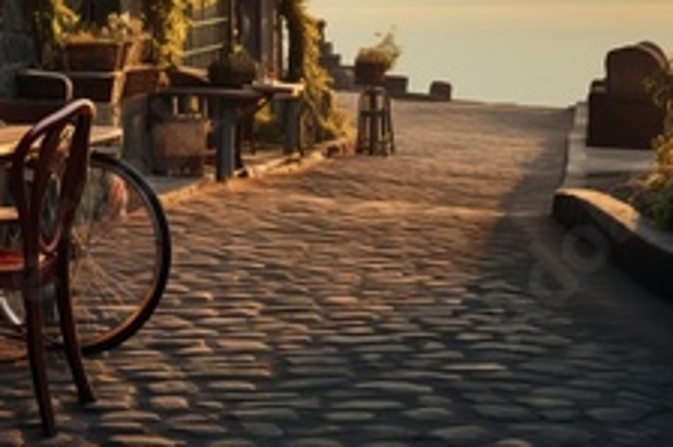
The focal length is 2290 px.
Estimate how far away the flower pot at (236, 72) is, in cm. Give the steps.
Edges: (207, 69), (258, 69)
Physical size ≈ 38.3 cm
Apparent size = 258 − 207 = 51 px
Depth = focal length × physical size ÷ apparent size = 2290 × 38.3 ÷ 51 = 1719.7 cm
